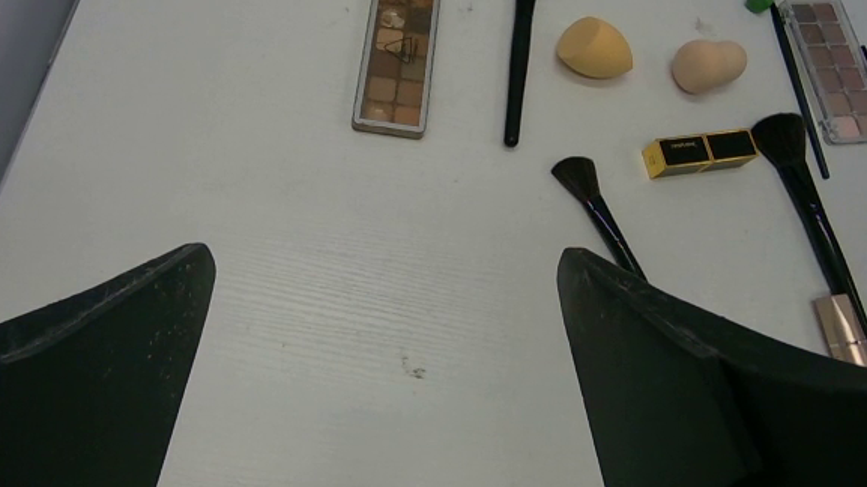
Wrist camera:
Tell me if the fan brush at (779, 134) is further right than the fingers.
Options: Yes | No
Yes
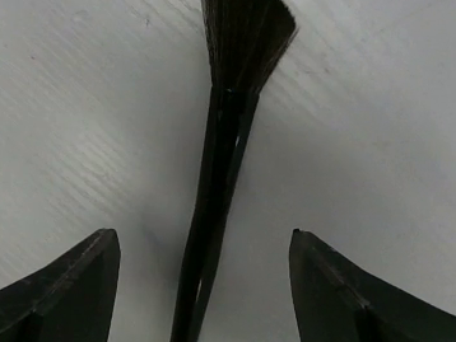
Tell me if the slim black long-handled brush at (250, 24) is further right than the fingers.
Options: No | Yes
Yes
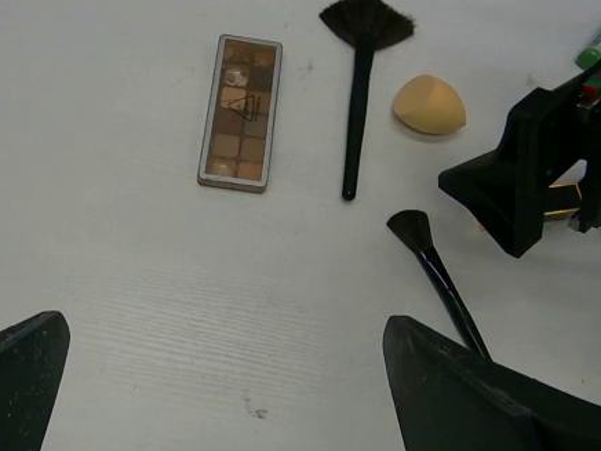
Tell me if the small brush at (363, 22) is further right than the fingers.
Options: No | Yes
Yes
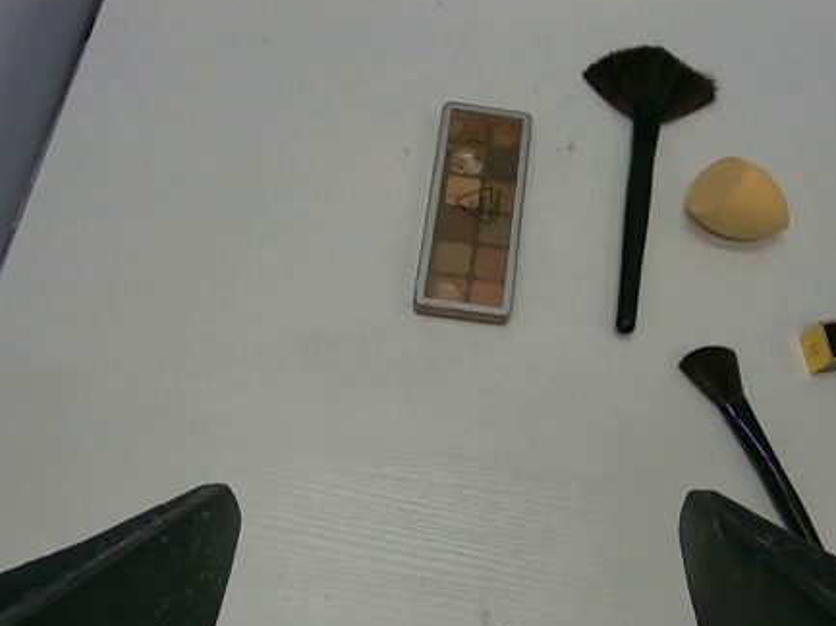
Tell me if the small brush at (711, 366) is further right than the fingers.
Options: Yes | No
Yes
